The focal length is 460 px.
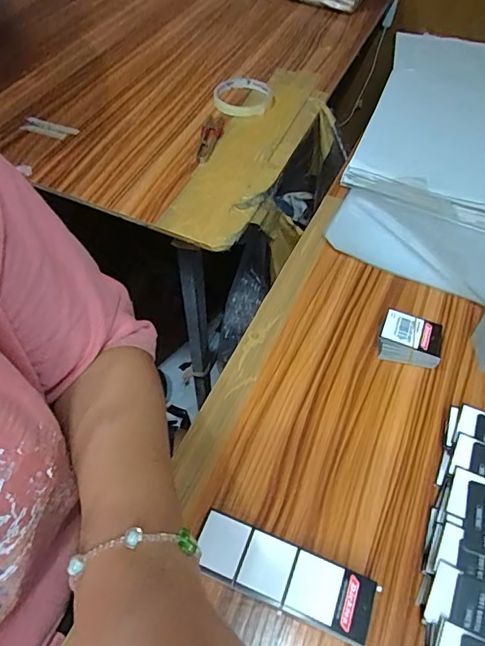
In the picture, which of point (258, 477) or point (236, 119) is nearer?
point (258, 477)

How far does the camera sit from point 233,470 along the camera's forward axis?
1.183 ft

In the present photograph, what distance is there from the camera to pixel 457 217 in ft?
1.742

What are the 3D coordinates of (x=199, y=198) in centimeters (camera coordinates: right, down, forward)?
(-5.1, -14.8, 54.6)

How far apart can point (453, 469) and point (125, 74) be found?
29.17 inches

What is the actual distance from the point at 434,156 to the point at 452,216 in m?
0.643

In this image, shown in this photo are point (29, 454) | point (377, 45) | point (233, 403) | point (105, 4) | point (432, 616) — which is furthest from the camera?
point (377, 45)

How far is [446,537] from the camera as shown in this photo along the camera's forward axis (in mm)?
323

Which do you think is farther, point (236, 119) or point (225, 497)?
point (236, 119)

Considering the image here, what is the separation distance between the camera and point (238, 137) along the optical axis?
645mm

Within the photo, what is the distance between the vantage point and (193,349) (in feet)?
2.642

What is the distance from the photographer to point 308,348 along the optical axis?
433 mm

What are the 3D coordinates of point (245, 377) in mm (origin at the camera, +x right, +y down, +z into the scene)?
(3, 49, 409)

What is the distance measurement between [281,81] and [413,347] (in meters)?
0.484

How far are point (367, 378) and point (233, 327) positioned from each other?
0.321m

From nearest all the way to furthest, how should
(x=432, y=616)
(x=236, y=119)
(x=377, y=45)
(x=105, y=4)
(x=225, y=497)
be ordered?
(x=432, y=616) < (x=225, y=497) < (x=236, y=119) < (x=105, y=4) < (x=377, y=45)

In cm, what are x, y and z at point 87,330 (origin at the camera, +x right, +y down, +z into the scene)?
(-10.1, 0.5, 29.9)

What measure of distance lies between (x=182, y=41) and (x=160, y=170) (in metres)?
0.306

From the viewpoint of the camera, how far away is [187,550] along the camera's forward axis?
7.92 inches

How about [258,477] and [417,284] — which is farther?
[417,284]

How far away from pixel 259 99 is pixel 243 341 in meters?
0.407

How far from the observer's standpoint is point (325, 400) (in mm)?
401

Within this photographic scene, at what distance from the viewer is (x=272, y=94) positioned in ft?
2.250
